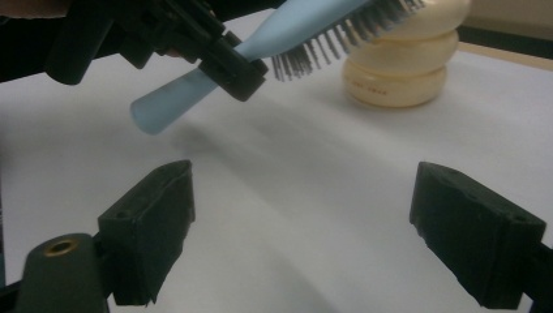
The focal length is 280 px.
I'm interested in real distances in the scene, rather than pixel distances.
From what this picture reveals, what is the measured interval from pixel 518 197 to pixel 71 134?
1.276ft

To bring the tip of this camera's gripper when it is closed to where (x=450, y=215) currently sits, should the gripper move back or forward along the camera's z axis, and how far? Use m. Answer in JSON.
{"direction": "back", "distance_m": 0.040}

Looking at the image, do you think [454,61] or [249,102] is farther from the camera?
[454,61]

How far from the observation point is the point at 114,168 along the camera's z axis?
0.794ft

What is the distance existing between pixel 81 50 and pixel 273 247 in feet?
0.594

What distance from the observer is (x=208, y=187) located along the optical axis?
21.9 cm

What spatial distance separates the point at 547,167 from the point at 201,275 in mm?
257

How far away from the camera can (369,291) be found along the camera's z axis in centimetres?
15.2

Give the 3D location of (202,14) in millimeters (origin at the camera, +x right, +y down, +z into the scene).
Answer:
(-50, -96, 193)

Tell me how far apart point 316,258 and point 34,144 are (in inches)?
11.63

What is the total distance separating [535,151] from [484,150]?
0.037 meters

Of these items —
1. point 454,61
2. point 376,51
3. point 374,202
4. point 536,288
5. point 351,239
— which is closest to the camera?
point 536,288

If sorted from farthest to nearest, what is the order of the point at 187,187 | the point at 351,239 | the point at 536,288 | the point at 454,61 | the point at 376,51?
1. the point at 454,61
2. the point at 376,51
3. the point at 351,239
4. the point at 187,187
5. the point at 536,288

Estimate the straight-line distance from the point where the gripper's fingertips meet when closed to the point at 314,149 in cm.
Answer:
13.4

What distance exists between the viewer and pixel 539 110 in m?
0.264

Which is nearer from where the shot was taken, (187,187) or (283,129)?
(187,187)

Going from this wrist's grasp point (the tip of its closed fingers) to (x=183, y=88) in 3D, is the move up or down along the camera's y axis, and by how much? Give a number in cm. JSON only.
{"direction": "up", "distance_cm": 5.4}

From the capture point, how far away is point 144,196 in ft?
0.240

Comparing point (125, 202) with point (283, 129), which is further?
point (283, 129)

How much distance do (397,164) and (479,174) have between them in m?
0.058

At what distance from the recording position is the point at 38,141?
281mm

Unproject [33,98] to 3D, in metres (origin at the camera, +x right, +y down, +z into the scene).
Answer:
(-0.306, -0.072, 0.354)

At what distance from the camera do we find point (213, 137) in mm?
266

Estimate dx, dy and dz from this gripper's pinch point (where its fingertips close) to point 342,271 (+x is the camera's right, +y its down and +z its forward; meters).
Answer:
(0.029, 0.060, 0.049)

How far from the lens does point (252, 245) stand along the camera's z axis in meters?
0.178

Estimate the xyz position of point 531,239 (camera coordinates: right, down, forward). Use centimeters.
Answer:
(5.4, 1.8, 6.0)

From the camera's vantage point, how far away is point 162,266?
7.4 centimetres
